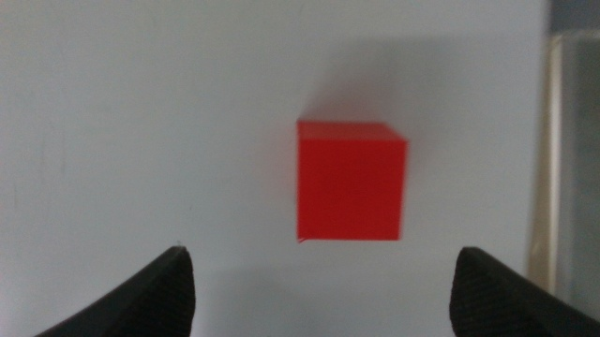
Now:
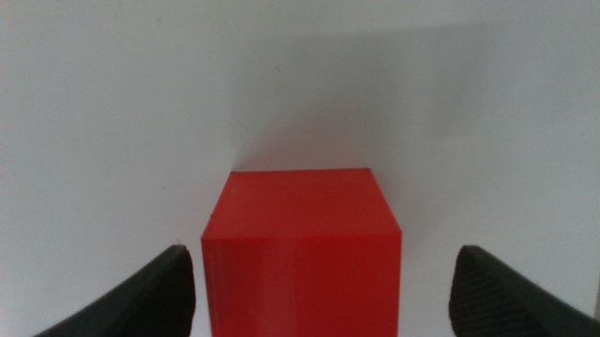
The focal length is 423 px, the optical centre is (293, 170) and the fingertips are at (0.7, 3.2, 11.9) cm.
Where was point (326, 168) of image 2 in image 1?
[357, 120]
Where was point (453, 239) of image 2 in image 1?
[439, 168]
